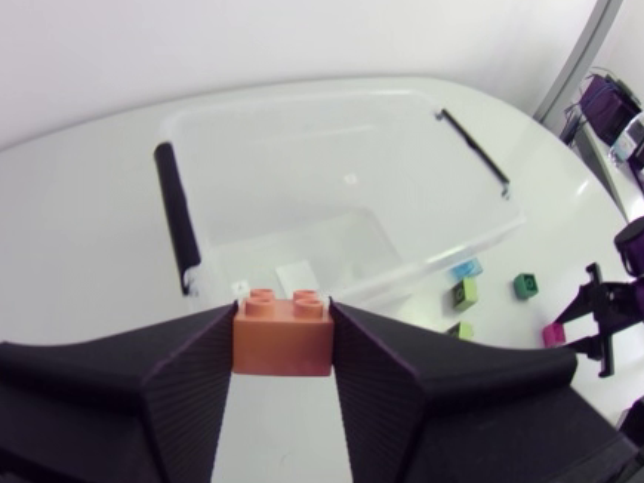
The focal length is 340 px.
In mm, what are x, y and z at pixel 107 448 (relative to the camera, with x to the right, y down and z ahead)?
(-27, 28, 31)

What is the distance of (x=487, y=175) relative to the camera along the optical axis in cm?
29.1

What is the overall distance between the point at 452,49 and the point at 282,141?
27.97 inches

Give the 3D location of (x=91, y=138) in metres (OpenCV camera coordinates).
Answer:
(-0.369, -0.164, 0.429)

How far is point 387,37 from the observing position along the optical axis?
0.623 metres

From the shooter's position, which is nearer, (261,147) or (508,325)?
(261,147)

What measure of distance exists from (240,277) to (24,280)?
0.917ft

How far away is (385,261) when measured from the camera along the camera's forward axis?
1.384 feet

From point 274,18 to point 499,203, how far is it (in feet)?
1.529

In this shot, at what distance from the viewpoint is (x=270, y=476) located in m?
0.261

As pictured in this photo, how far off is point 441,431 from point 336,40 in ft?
2.244

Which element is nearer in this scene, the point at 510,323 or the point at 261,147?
the point at 261,147

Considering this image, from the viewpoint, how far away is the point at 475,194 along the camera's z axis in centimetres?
30.9

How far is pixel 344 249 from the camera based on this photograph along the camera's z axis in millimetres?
418

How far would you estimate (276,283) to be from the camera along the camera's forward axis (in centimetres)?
37.2

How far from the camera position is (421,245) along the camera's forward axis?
45.2cm

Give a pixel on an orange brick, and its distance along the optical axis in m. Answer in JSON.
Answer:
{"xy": [282, 334], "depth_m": 0.099}
